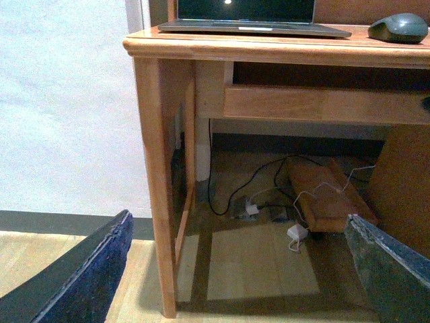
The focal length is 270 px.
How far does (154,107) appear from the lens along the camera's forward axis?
433mm

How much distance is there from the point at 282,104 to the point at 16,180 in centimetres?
89.4

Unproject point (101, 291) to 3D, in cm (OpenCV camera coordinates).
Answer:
(-3.4, 3.8, 7.8)

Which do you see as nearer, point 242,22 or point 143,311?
point 242,22

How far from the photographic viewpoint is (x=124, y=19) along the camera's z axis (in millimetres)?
622

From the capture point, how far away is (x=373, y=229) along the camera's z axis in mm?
87

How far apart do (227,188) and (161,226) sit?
2.226 ft

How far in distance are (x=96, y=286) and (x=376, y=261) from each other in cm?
8.5

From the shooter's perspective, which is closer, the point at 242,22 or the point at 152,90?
the point at 152,90

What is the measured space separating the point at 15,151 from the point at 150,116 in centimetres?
62.5

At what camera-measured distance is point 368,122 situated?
402 mm

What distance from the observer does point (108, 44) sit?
2.124 ft

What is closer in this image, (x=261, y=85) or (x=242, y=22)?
(x=261, y=85)

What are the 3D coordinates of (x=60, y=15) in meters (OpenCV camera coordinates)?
(-0.358, -0.338, 0.621)

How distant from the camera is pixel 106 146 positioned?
0.78m

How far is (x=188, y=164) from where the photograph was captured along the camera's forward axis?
1.02m

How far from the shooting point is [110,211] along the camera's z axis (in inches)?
36.01
